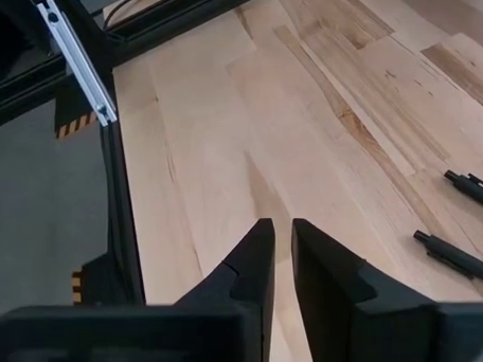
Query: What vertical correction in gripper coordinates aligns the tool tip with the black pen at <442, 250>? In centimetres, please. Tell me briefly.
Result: Move 7.0 cm down.
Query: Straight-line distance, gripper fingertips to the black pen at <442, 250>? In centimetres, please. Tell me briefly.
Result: 16.2 cm away.
